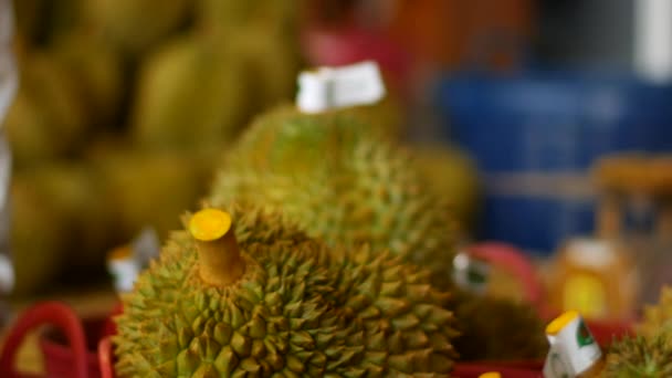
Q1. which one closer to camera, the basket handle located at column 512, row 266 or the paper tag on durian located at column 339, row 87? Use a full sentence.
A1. Of the basket handle located at column 512, row 266 and the paper tag on durian located at column 339, row 87, the camera is closer to the paper tag on durian.

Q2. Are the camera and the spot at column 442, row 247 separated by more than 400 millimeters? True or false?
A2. true

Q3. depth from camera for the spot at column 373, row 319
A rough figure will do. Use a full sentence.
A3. From the lens, the spot at column 373, row 319 is about 819 millimeters away.

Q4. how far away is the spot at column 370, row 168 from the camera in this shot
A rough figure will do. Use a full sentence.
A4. The z-distance from the camera to the spot at column 370, row 168 is 1003 millimeters.

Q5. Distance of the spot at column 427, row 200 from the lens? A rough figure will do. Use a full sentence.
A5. The depth of the spot at column 427, row 200 is 1000 millimeters.

